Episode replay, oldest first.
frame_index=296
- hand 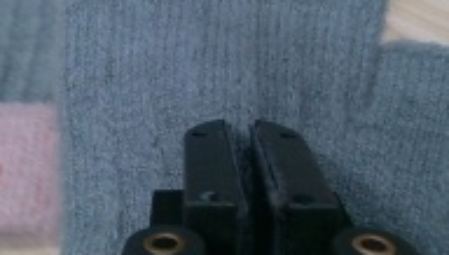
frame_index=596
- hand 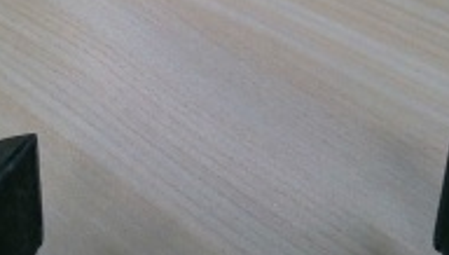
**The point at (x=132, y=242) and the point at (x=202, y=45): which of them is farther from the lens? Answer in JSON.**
{"estimate": "point at (x=202, y=45)"}

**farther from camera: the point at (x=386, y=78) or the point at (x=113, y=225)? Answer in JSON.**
{"estimate": "point at (x=386, y=78)"}

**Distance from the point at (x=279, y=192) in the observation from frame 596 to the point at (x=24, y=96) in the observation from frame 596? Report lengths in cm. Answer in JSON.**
{"estimate_cm": 7}

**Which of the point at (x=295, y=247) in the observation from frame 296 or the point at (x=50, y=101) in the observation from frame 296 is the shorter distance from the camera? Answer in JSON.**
{"estimate": "point at (x=295, y=247) in the observation from frame 296"}

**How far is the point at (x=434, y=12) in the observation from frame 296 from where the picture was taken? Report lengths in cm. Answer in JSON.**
{"estimate_cm": 22}

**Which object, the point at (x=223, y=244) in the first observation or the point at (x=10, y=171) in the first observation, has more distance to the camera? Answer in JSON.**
{"estimate": "point at (x=10, y=171) in the first observation"}

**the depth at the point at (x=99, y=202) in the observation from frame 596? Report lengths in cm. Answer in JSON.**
{"estimate_cm": 12}

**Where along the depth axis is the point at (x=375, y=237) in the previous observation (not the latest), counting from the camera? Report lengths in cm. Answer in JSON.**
{"estimate_cm": 7}

